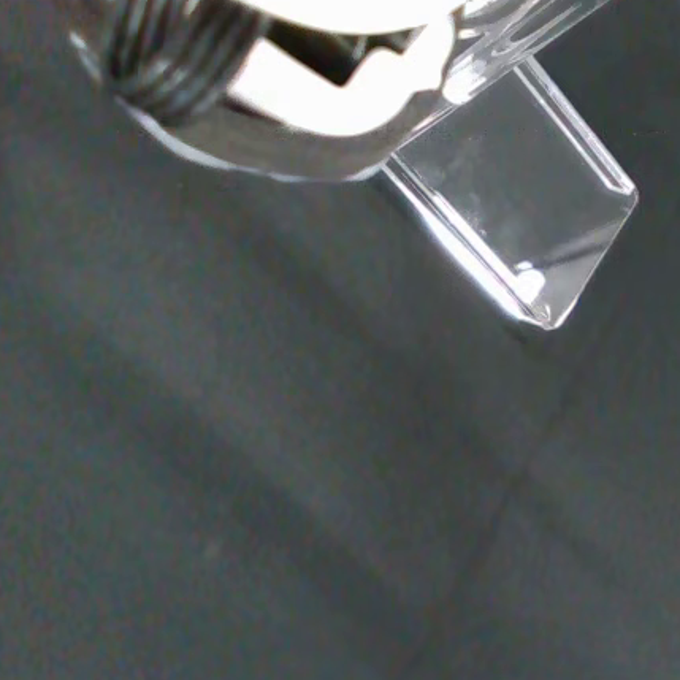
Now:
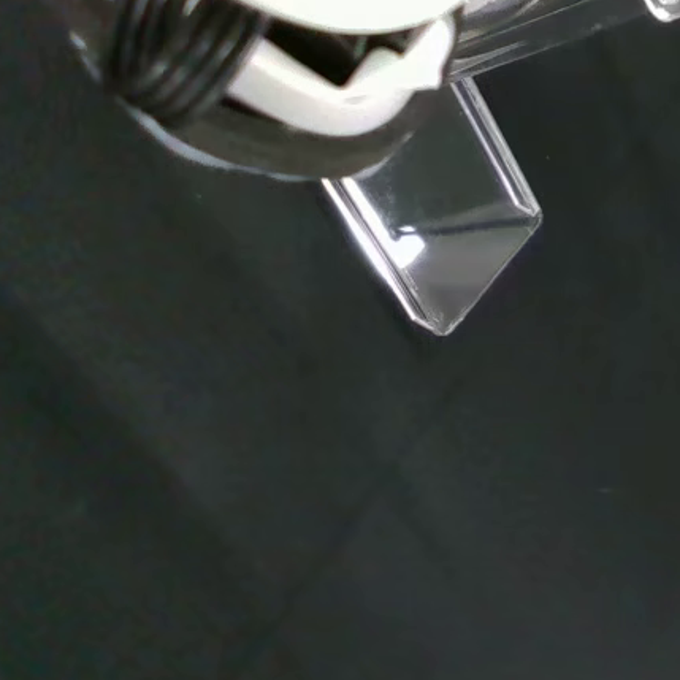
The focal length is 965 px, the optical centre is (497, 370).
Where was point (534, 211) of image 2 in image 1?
[629, 190]
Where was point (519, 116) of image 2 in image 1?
[596, 97]
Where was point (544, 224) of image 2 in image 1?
[642, 201]
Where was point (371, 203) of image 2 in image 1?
[455, 207]
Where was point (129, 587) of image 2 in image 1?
[273, 622]
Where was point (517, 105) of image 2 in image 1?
[593, 86]
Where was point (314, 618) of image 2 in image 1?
[467, 636]
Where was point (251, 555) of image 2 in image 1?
[391, 577]
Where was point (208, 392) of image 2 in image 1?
[322, 417]
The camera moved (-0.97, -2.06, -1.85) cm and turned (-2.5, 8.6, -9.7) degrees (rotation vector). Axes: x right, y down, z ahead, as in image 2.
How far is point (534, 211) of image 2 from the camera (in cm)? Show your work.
Match in image 1: (629, 190)
Lens distortion: small
Corrected for the turn = (629, 190) rotated by (2.5, -8.6, 9.7) degrees = (516, 161)
Shift in y = 161 - 211 = -50 px
Pixels from centre = 161 - 370 = -209 px
Depth = (focal length · move down - pixels from centre · move ahead) / shift = (965 · (-2.06) - (-209) · (-1.85)) / (-50) = (-1987.9 - 386.65) / (-50) = -2374.55 / (-50) = 47.5 cm
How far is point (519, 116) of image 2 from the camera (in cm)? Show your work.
Match in image 1: (596, 97)
Lens distortion: small
Corrected for the turn = (596, 97) rotated by (2.5, -8.6, 9.7) degrees = (500, 62)
Shift in y = 62 - 116 = -54 px
Pixels from centre = 62 - 370 = -308 px
Depth = (focal length · move down - pixels from centre · move ahead) / shift = (965 · (-2.06) - (-308) · (-1.85)) / (-54) = (-1987.9 - 569.8) / (-54) = -2557.7 / (-54) = 47.4 cm
